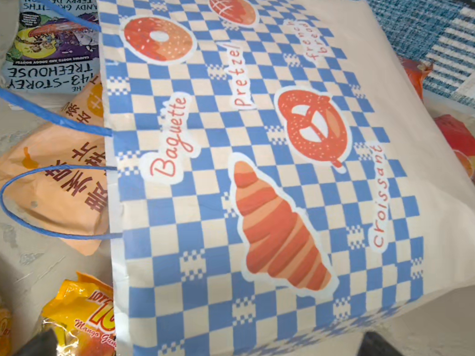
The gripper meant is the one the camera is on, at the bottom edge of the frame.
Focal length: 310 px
Estimate the distance from the camera to the pale orange snack packet @ (62,197). A rough figure will do. Use a full sentence.
The pale orange snack packet @ (62,197) sits 35 centimeters from the camera.
How far ahead of the fingertips is the blue-and-white checked paper bag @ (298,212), measured along the gripper's pointing direction? A rough figure will do. Use a full sentence.
In the gripper's forward direction, the gap from the tips to the blue-and-white checked paper bag measures 8 centimeters.
Looking at the image, is the blue-and-white checked paper bag situated on the gripper's left or right? Use a full sentence.
To bring the tool in line with the blue-and-white checked paper bag, nudge it right.
